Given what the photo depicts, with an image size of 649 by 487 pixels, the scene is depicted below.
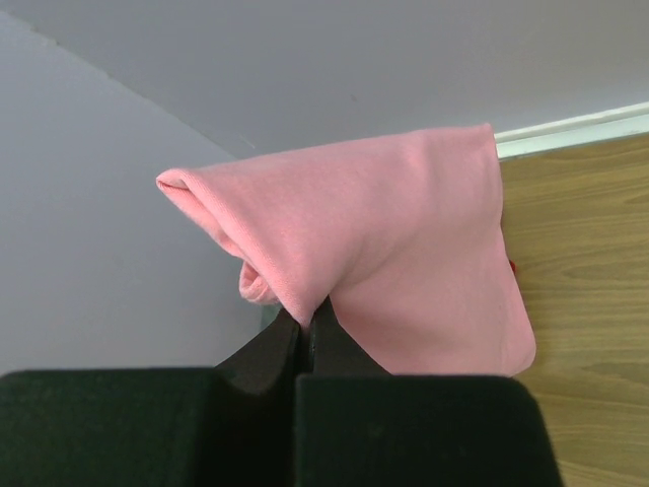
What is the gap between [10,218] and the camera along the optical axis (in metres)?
0.345

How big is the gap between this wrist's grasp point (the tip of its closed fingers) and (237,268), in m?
0.450

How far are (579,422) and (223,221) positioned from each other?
1.318 feet

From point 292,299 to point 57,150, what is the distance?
384 mm

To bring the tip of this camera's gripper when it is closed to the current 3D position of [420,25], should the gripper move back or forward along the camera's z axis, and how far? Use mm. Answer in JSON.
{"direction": "forward", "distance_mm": 198}

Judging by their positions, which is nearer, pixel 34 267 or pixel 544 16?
pixel 544 16

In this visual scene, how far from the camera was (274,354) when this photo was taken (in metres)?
0.086

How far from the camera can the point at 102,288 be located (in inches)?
16.12

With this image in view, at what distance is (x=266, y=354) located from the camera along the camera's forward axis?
0.282 ft

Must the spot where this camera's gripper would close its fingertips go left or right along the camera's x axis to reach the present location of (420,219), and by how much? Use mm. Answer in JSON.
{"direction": "right", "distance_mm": 47}

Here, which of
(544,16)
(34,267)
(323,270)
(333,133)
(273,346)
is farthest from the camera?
(333,133)

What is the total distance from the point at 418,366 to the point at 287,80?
354mm

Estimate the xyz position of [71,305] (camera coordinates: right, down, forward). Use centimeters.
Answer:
(-24.9, 5.6, 38.2)

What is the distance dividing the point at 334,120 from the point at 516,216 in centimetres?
24.5

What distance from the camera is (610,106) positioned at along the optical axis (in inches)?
16.68

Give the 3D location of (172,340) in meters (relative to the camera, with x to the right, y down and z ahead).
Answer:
(-0.186, 0.111, 0.476)

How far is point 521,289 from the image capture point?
423 mm

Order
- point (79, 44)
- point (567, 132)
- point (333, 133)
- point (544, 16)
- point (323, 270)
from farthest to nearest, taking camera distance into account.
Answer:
point (333, 133) → point (567, 132) → point (79, 44) → point (544, 16) → point (323, 270)

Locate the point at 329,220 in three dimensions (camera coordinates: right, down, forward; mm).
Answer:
(1, -9, 136)

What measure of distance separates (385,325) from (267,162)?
81mm

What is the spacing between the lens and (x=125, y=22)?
0.363m

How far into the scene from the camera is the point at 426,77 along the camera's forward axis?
1.345 feet

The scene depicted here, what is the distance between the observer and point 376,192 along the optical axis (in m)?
0.158

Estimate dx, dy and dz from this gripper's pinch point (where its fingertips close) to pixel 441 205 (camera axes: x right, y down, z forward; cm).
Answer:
(6.0, -3.9, 3.7)

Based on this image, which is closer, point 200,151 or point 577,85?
point 577,85

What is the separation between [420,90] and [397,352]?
346 mm

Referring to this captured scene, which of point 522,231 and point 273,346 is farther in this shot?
point 522,231
